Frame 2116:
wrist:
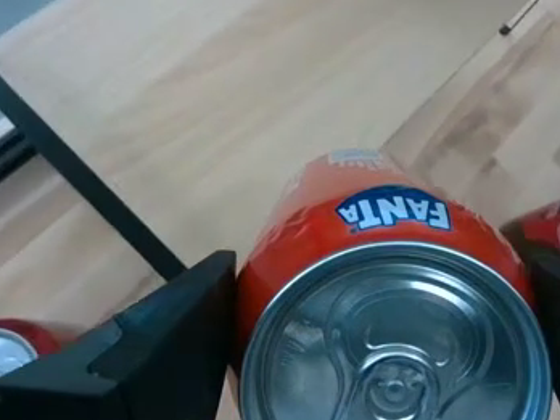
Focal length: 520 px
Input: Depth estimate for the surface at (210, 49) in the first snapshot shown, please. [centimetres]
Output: 31.4
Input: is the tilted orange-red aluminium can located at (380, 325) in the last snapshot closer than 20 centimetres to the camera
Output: yes
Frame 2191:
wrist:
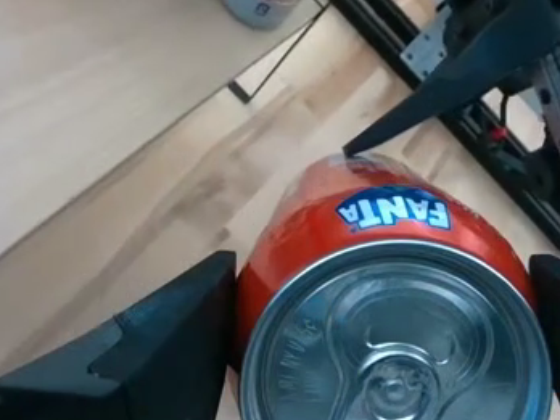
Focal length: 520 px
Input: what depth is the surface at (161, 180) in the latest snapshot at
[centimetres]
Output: 46.0
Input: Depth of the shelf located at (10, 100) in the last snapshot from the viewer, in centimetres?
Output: 27.9
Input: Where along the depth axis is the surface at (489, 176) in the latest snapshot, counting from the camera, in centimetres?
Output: 66.3
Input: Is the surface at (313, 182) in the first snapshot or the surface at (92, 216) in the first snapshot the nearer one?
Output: surface at (313, 182) in the first snapshot
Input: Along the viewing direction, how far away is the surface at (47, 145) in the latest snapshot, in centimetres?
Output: 28.0
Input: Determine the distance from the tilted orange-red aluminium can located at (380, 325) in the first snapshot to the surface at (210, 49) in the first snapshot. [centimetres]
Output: 26.0
